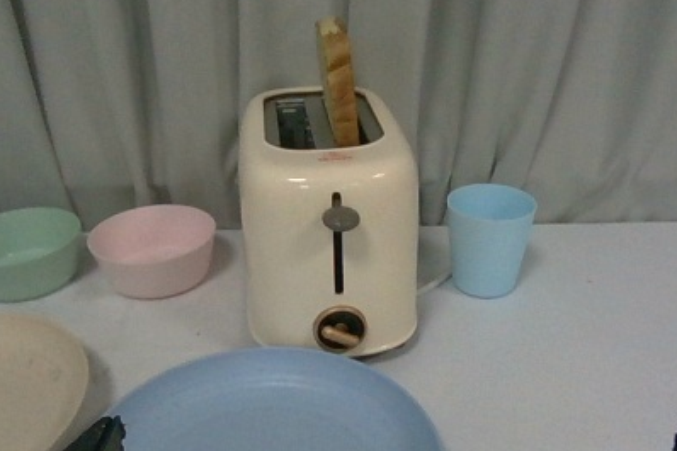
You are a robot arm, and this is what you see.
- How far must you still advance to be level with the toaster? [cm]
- ~33.3 cm
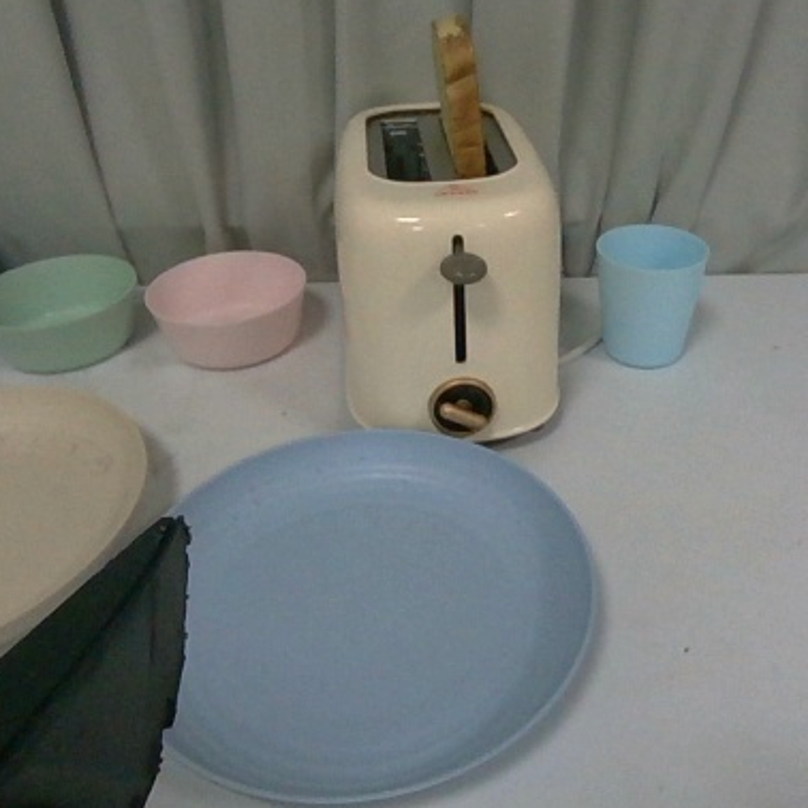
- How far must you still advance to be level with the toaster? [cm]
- ~33.7 cm
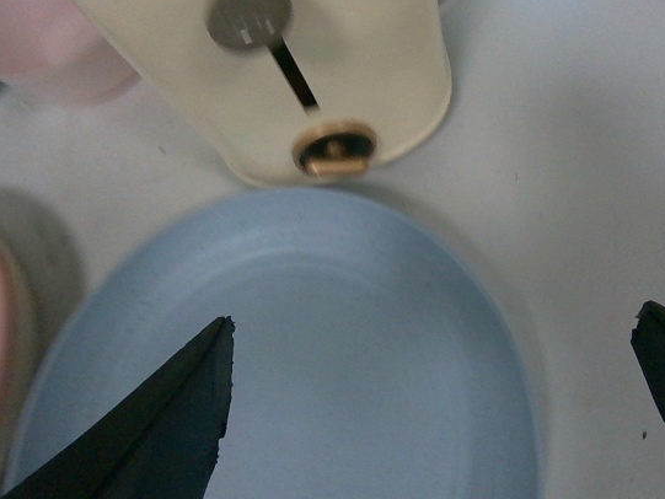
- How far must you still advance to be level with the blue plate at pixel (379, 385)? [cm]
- ~7.3 cm
